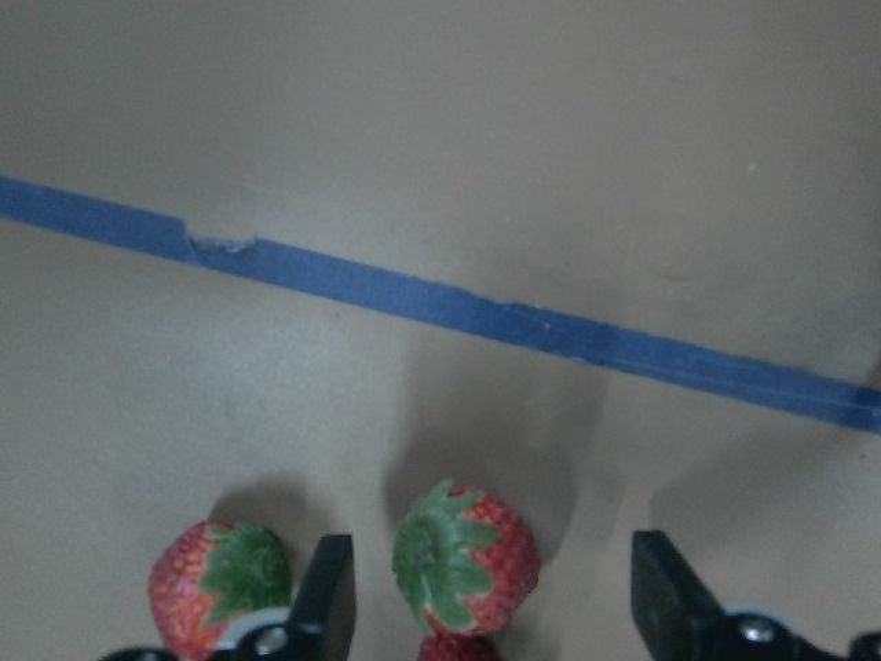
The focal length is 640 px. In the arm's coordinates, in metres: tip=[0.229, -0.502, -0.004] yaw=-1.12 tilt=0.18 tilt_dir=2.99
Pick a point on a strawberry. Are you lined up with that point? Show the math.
Strawberry: pixel (222, 572)
Where the gripper would land: (491, 562)
Gap right in the image ≈ -0.060 m
Gap up in the image ≈ 0.009 m
Image right, in the arm's axes = (cos(yaw), sin(yaw)) = (cos(-1.12), sin(-1.12)) = (0.436, -0.900)
Image up, in the arm's axes = (-sin(yaw), cos(yaw)) = (0.900, 0.436)
Move = gap right * image right + gap up * image up = -0.060 * (0.436, -0.900) + 0.009 * (0.900, 0.436) = (-0.018, 0.058) m
Goal = tip + move = (0.229, -0.502) + (-0.018, 0.058) = (0.211, -0.444) m
Length of the move = sqrt((-0.018)^2 + 0.058^2) = 0.061 m
Lined up (within 0.02 m)? 0.061 >= 0.02, so no
